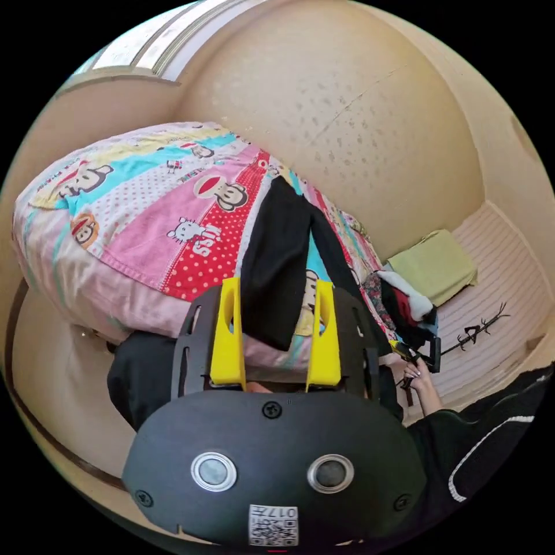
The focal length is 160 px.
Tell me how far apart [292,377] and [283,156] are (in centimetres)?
158.4

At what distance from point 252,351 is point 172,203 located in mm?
345

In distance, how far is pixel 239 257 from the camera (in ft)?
1.05

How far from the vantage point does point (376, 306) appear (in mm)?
720

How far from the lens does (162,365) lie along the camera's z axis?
169 mm

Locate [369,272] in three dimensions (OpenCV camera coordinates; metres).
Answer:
(0.590, -0.073, 0.974)

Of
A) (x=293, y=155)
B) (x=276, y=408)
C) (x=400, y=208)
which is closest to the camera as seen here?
(x=276, y=408)

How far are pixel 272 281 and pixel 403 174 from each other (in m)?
1.96

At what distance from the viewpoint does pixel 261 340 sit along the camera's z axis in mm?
274

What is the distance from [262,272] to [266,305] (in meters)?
0.07

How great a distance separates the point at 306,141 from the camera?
3.543 feet

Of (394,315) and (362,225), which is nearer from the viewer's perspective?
(394,315)

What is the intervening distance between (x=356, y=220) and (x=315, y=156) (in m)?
0.74

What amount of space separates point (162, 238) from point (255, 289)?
0.19 meters

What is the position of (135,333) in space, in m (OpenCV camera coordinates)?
(-0.216, 0.074, 0.182)

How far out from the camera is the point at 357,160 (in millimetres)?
1175

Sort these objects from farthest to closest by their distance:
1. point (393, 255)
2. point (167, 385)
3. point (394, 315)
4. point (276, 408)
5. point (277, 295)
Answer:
1. point (393, 255)
2. point (394, 315)
3. point (277, 295)
4. point (167, 385)
5. point (276, 408)

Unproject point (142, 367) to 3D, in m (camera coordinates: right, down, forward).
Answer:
(-0.178, 0.110, 0.151)

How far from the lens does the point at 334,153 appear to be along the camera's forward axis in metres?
1.15

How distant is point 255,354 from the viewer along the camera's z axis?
10.73 inches

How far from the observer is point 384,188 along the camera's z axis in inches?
53.56

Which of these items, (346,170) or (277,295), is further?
(346,170)

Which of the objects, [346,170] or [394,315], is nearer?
[394,315]
